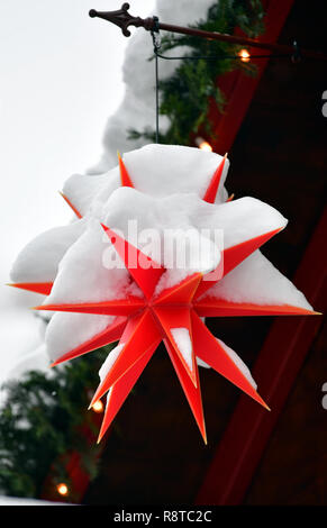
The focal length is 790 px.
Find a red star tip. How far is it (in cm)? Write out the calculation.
Location: (215, 182)
Opposite edges: (207, 201), (226, 153)
Apparent span = √((226 − 207)² + (201 − 153)²) = 52 px
Actual span ≈ 10.5 cm
Depth = focal length × actual span / apparent span = 790 × 10.5 / 52 = 159.5 cm
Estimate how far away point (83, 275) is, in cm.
149.5
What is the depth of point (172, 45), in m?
2.32
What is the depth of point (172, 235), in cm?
146.6
